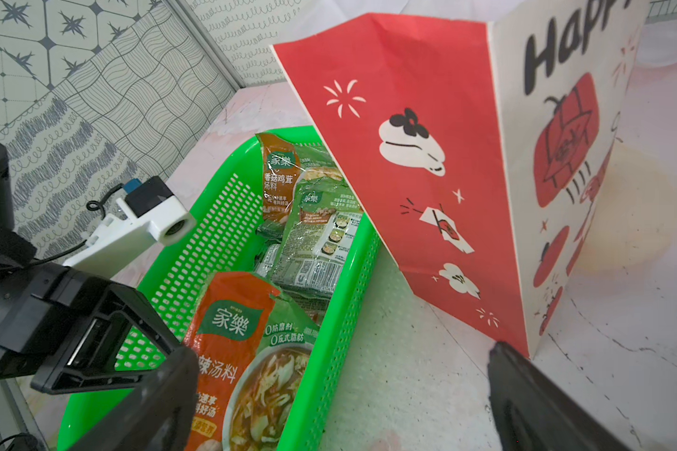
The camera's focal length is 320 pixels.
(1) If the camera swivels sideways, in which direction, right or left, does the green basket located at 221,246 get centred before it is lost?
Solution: Left
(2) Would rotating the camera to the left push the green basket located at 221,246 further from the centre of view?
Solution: No
